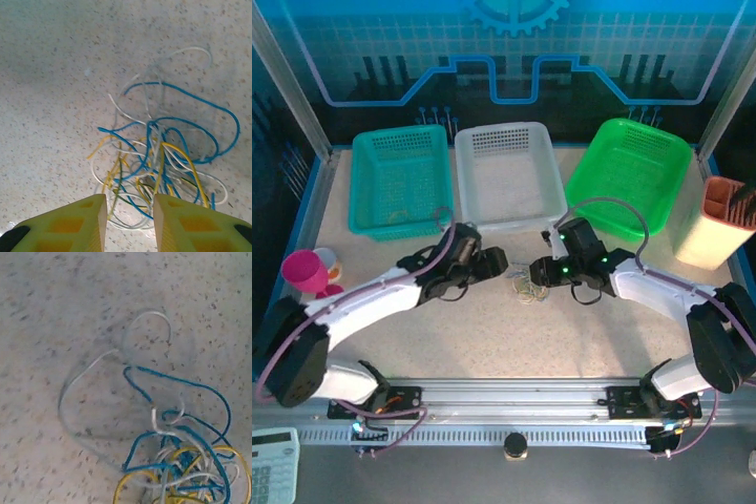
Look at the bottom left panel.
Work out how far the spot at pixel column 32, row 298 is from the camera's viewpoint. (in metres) Roughly 0.194 metres
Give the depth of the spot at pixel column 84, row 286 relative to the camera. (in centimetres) Roughly 21.0 centimetres
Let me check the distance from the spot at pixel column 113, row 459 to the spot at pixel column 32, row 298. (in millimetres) Roughly 95 millimetres
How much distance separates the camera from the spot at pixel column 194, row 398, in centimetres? Roughly 24.4 centimetres
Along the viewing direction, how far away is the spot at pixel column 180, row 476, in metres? Roughly 0.221 metres
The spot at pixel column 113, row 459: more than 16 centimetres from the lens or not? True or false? True
